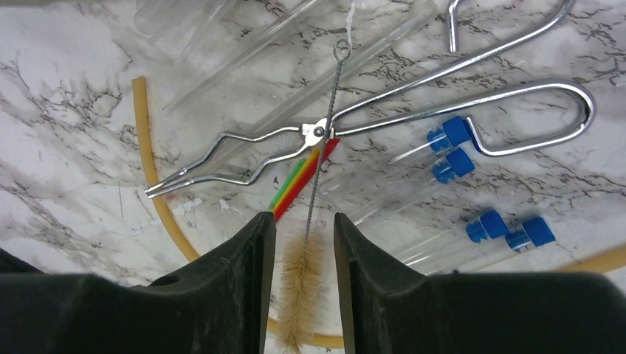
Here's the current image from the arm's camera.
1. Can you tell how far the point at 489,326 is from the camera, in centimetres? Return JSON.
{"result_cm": 3.0}
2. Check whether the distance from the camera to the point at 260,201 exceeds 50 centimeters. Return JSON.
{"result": false}
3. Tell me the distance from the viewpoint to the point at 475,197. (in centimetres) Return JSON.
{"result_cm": 16.4}
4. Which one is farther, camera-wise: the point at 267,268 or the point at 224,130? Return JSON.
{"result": "point at 224,130"}
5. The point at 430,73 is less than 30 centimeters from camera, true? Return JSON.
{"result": true}
